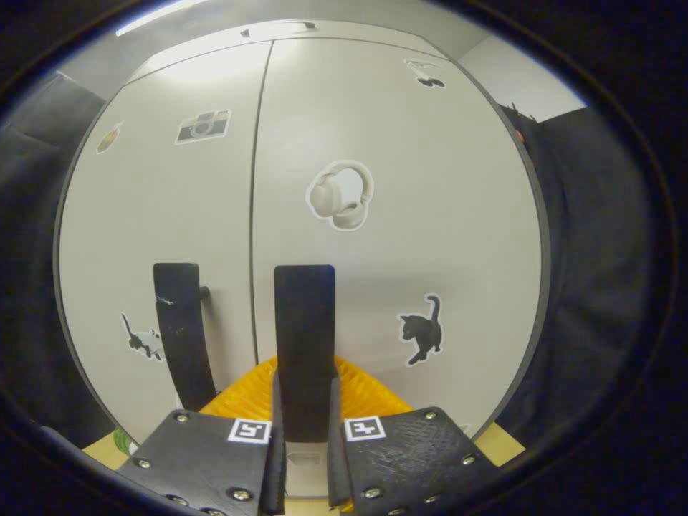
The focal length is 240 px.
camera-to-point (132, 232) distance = 12.4 cm
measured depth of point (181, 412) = 4.9 cm
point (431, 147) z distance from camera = 15.4 cm
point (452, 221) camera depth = 15.4 cm
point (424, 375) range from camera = 15.1 cm
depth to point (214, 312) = 13.5 cm
